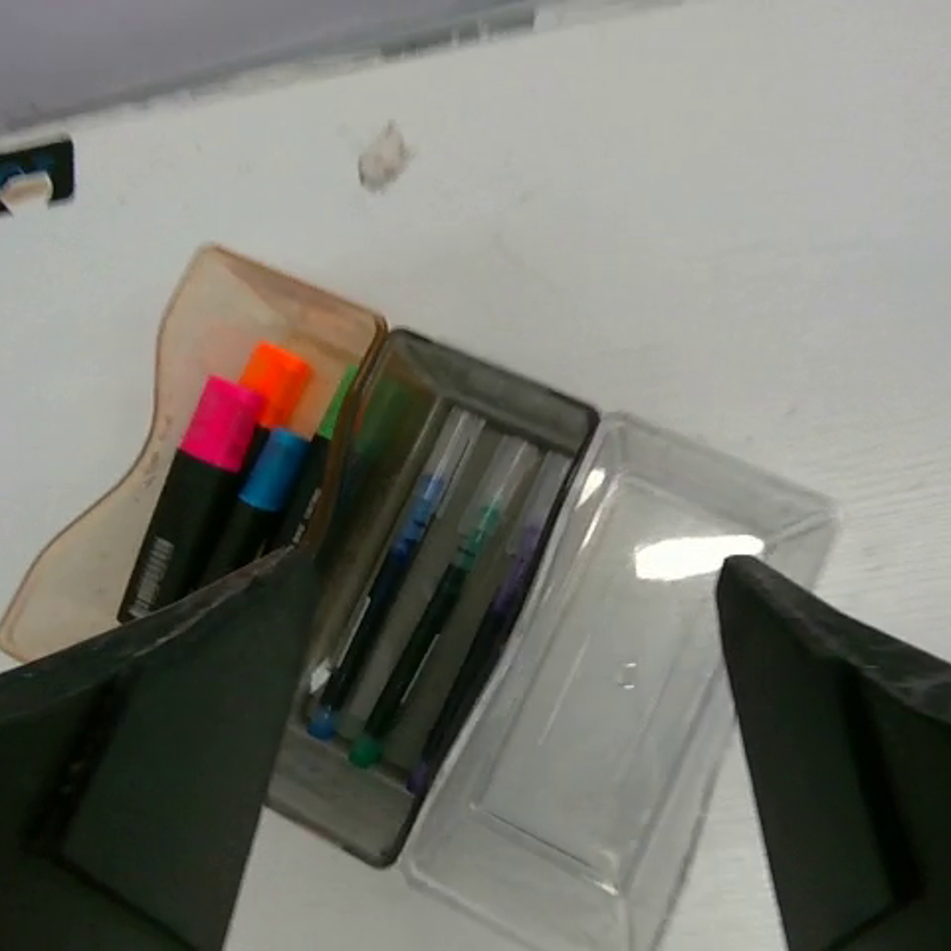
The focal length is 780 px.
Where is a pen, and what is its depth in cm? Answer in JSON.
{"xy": [512, 460], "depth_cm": 31.2}
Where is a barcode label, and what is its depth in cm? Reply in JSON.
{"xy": [161, 549], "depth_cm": 30.0}
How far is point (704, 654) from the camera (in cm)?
29.7
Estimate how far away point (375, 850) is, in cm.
23.9
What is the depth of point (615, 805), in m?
0.292
